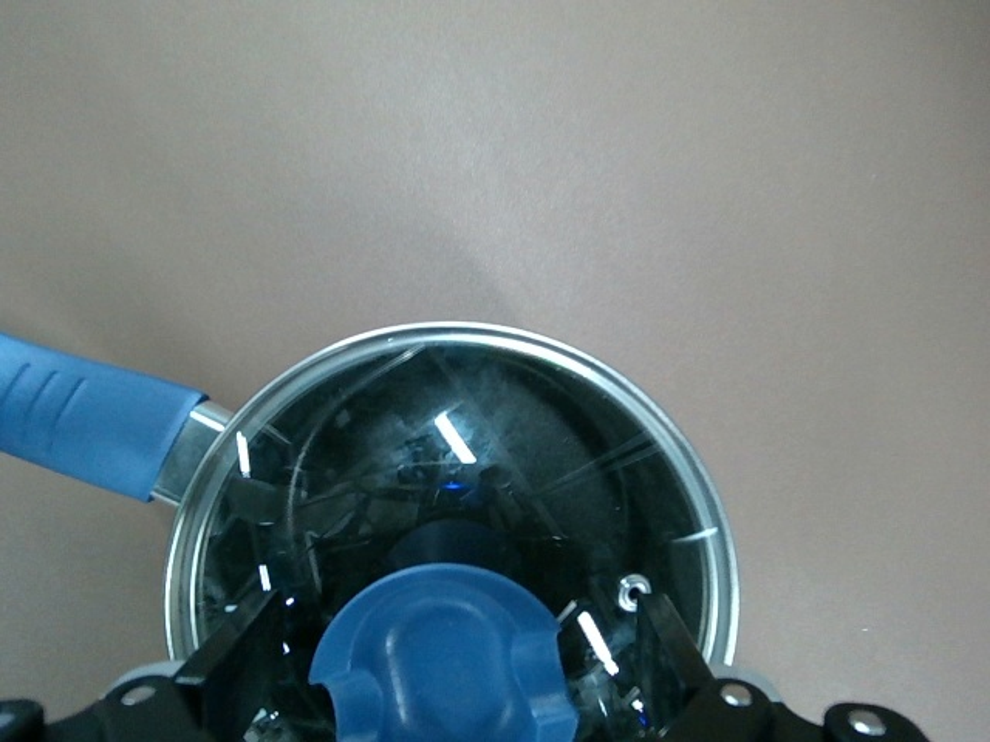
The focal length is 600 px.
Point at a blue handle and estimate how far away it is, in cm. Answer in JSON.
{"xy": [98, 424], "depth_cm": 17.6}
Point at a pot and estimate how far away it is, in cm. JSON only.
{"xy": [486, 449], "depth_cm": 20.5}
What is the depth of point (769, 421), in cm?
26.5
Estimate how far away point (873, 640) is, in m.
0.27
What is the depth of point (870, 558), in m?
0.27
